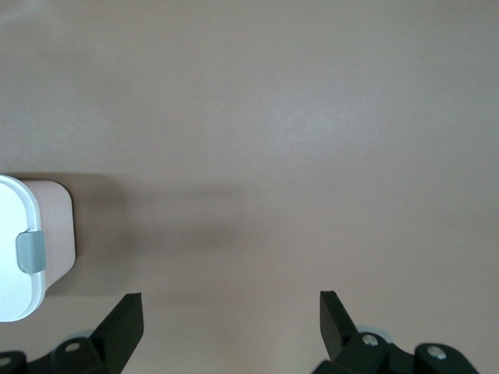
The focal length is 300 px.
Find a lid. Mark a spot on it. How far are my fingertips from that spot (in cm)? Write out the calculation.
Where the fingertips would meet: pixel (231, 297), depth ≈ 16.4 cm
Lid: pixel (21, 235), depth ≈ 45.9 cm
Forward = object depth − fingertip depth = 45.9 − 16.4 = 29.5 cm
Right of the fingertips ≈ -34.2 cm
Down from the fingertips ≈ 1.3 cm
Total distance = √(forward² + right² + down²) = √(29.5² + (-34.2)² + 1.3²) = 45.2 cm
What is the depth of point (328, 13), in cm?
54.2
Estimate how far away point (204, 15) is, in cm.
54.8
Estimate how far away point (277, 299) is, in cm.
62.0
